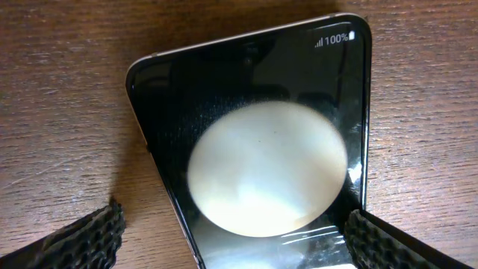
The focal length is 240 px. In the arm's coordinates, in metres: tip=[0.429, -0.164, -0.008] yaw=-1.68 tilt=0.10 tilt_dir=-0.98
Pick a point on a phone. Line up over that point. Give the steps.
Phone: pixel (299, 62)
Spot straight below the gripper: (237, 220)
Offset right in the image ≈ 0.019 m
Offset up in the image ≈ 0.059 m
Image right, in the arm's axes = (cos(yaw), sin(yaw)) = (cos(-1.68), sin(-1.68)) = (-0.109, -0.994)
Image up, in the arm's axes = (-sin(yaw), cos(yaw)) = (0.994, -0.109)
Move = offset right · image right + offset up · image up = 0.019 · (-0.109, -0.994) + 0.059 · (0.994, -0.109) = (0.057, -0.025) m
Target = tip + move = (0.429, -0.164) + (0.057, -0.025) = (0.486, -0.189) m
Distance to move = √(0.057² + (-0.025)²) = 0.062 m
Lined up already (within 0.02 m)? 0.062 ≥ 0.02, so no
